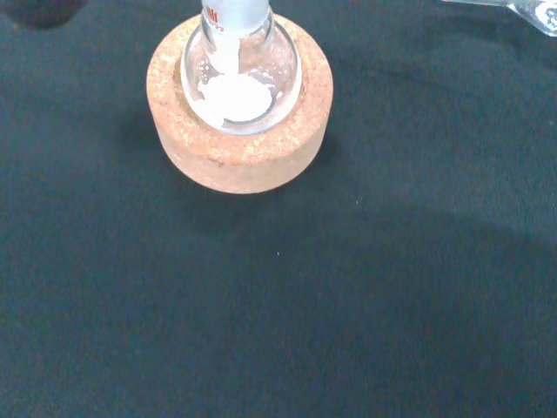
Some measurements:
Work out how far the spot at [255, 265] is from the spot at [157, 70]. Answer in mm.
91
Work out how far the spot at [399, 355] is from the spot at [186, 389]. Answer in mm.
85
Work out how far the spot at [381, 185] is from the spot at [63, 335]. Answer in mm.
149
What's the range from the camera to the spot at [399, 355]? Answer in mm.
216
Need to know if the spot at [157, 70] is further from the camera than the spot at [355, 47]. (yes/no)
no
